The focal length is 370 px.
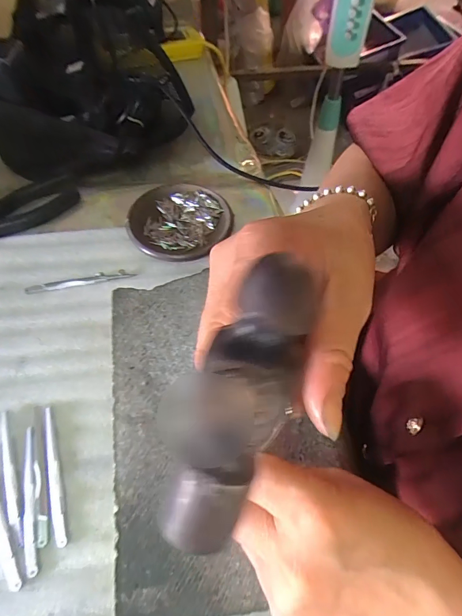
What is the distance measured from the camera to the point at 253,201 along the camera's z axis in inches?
17.54

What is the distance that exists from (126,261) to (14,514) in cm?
23.8

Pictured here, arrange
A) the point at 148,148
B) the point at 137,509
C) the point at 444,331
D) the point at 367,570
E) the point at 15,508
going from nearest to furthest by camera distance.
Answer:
1. the point at 367,570
2. the point at 444,331
3. the point at 137,509
4. the point at 15,508
5. the point at 148,148

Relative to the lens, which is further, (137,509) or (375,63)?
(375,63)

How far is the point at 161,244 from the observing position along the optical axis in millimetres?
406

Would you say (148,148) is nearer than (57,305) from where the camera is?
No

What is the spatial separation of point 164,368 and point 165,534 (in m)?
0.108

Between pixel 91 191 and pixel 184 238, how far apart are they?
0.484ft

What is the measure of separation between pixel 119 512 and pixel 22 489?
0.104 m

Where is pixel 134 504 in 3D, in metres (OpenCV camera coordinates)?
(-0.060, 0.123, 0.234)

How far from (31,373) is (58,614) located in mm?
180

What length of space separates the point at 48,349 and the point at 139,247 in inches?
5.33

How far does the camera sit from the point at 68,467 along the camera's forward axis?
11.58 inches

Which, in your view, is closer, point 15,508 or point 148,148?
point 15,508

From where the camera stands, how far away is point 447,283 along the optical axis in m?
0.210

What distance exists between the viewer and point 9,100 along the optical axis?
42.9cm

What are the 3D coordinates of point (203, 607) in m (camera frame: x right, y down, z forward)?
(-0.016, 0.166, 0.208)

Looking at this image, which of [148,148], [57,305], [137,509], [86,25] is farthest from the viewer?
[86,25]

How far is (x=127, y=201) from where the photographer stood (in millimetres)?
460

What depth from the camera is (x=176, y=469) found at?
0.245m

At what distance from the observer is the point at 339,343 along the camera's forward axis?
146 millimetres

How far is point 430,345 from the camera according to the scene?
21.8cm

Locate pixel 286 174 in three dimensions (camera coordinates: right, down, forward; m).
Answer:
(0.188, -0.452, 1.263)
